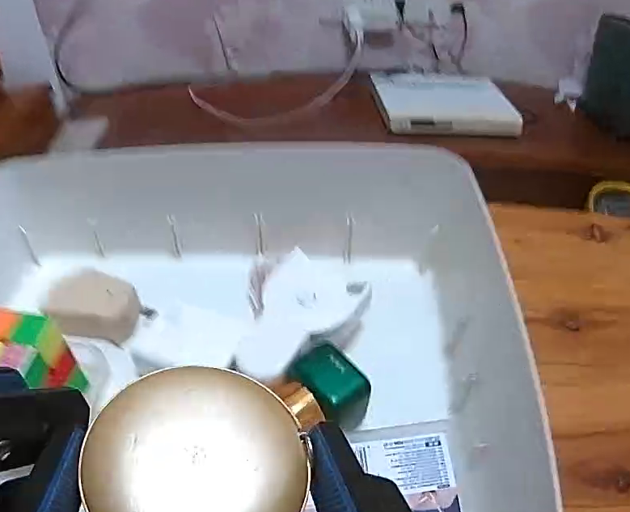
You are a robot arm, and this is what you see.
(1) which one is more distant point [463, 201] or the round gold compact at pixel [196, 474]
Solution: point [463, 201]
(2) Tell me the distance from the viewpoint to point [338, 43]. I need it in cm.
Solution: around 123.7cm
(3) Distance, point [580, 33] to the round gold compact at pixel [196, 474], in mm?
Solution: around 1515mm
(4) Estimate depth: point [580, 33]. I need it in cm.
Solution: around 118.2cm
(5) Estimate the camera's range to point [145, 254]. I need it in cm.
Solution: around 33.8cm
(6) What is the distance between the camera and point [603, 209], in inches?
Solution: around 39.9in
